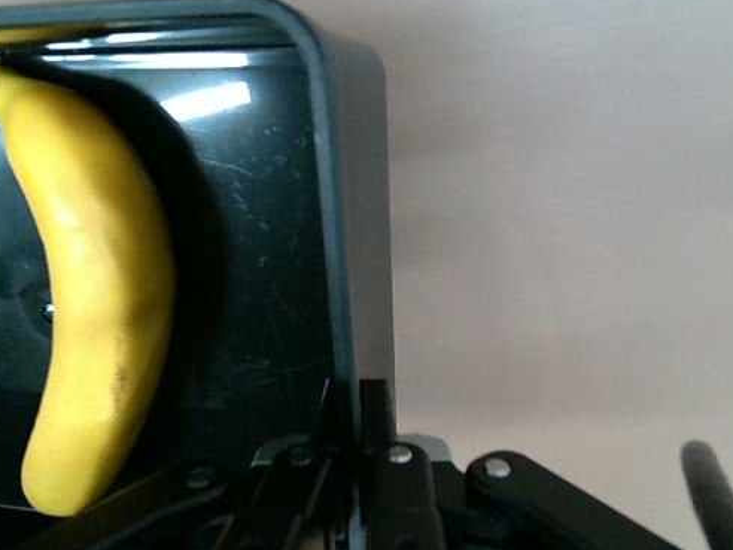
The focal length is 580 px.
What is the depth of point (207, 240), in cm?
21.7
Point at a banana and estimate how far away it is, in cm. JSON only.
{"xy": [90, 286], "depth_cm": 18.1}
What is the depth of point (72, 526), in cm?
9.6
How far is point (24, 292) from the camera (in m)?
0.232
